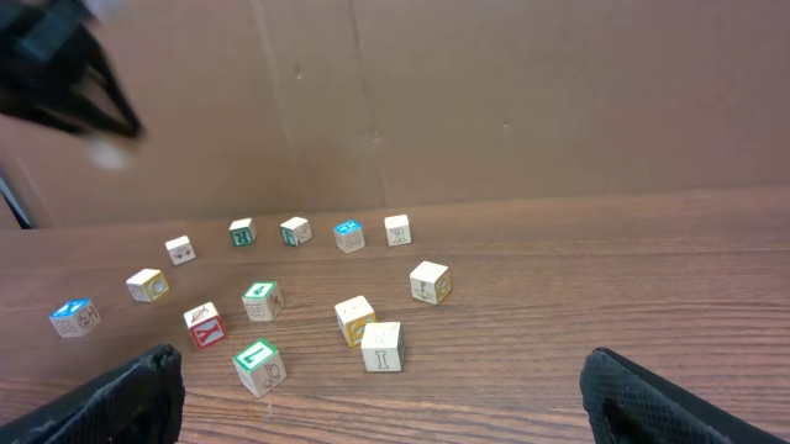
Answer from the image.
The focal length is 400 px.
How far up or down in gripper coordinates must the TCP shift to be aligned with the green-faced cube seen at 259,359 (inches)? 6.8 inches down
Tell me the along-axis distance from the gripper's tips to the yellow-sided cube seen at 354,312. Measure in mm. 229 millimetres
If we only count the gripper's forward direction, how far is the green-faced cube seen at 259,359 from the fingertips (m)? 0.181 metres
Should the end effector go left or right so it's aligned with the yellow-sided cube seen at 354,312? left
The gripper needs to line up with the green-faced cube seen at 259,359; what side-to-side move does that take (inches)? 4.4 inches left
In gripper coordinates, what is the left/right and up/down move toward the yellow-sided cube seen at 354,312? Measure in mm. 35 millimetres left / 160 millimetres down
